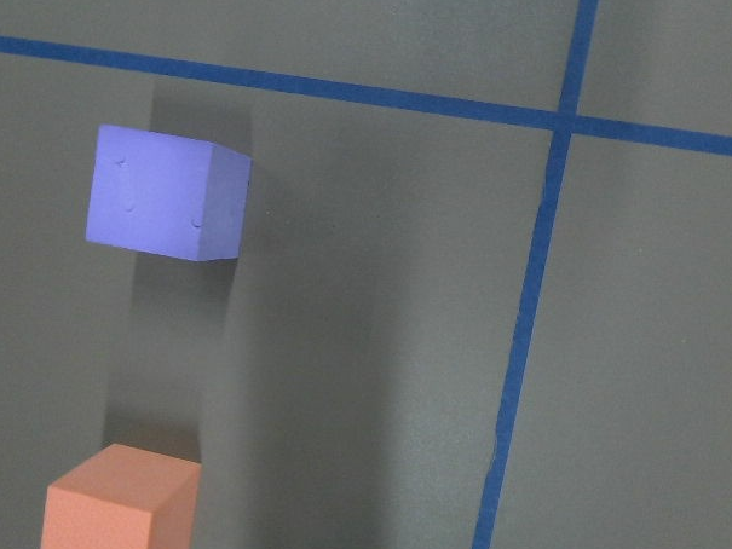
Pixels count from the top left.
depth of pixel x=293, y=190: 331 mm
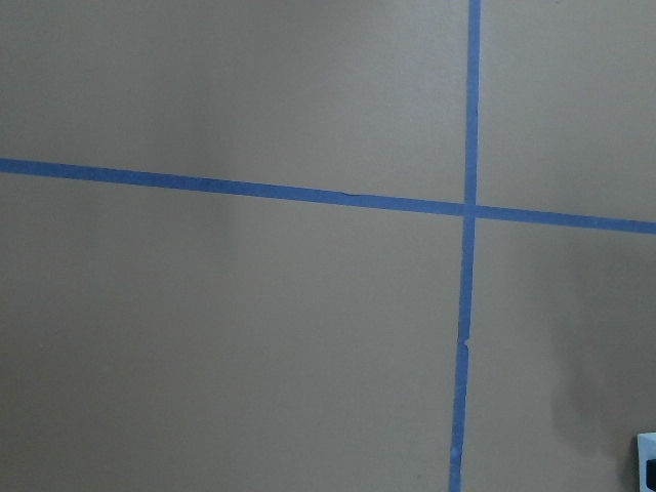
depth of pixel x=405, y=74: 381 mm
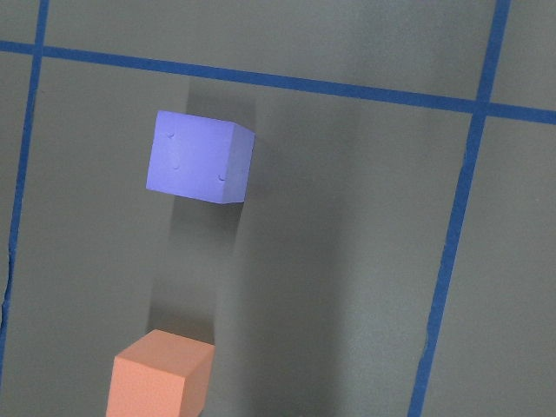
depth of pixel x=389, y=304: 330 mm
